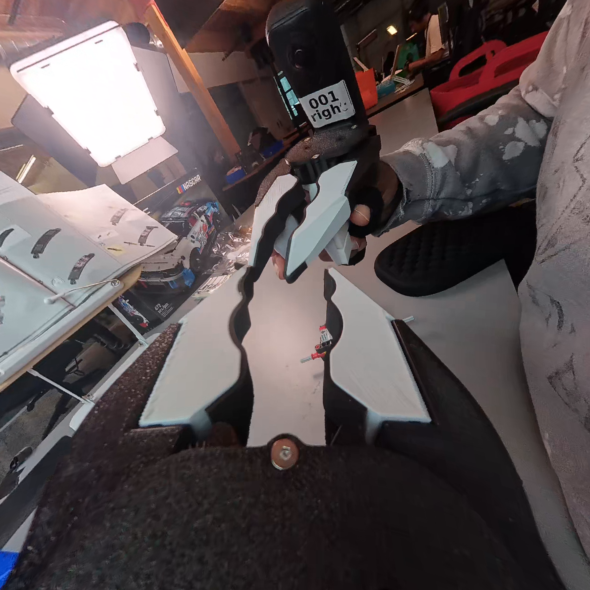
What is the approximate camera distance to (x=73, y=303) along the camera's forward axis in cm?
40.8

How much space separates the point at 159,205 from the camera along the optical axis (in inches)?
25.70

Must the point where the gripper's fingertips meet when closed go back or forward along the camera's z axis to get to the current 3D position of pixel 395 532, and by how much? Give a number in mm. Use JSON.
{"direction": "back", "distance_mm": 111}

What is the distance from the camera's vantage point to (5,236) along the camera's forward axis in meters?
0.39

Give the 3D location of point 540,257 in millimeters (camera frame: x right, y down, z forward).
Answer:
(162, -25, 164)

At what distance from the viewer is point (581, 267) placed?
12.9 centimetres

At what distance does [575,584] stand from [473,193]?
0.30 m

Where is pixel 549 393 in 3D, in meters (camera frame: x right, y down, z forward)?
(0.159, 0.062, 0.154)

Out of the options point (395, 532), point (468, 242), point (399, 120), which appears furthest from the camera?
point (399, 120)

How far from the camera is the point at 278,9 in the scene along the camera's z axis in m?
0.16

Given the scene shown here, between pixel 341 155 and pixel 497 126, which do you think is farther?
pixel 497 126

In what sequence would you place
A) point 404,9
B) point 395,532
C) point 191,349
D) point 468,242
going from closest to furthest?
point 395,532 < point 191,349 < point 468,242 < point 404,9

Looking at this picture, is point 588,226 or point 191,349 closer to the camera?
point 191,349

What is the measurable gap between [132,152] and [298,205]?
2.438 feet

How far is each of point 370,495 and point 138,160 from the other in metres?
0.88

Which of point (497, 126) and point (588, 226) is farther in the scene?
point (497, 126)

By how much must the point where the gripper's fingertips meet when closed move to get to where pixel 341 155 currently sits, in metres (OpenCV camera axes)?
(0.036, -0.093, 0.037)

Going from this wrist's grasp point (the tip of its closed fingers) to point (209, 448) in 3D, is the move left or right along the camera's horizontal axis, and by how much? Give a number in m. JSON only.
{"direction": "left", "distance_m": 0.018}

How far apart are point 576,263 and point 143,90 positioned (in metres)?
0.82

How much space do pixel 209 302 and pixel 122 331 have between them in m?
2.68

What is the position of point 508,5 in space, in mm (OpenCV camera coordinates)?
(2613, -3555, 3035)

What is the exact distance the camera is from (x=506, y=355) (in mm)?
209

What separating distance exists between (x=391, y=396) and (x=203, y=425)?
50 mm

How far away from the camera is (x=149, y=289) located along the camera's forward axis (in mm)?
630

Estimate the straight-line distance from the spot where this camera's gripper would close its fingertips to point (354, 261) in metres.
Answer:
0.15

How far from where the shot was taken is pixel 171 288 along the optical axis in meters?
0.67

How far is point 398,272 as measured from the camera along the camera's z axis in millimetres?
325
